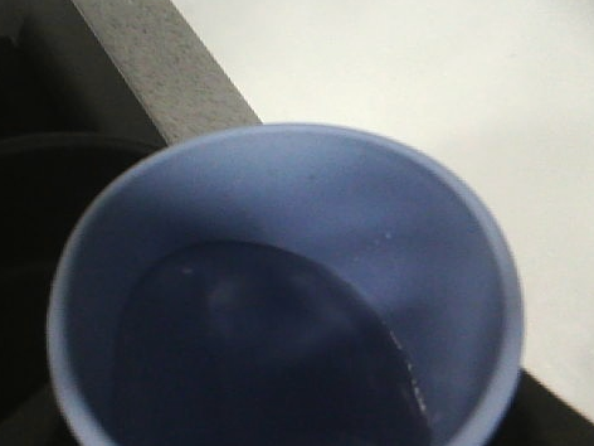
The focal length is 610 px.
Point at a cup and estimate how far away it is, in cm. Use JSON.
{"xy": [273, 287], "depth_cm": 14.4}
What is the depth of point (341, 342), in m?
0.143
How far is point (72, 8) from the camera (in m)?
0.526
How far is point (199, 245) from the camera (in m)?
0.137
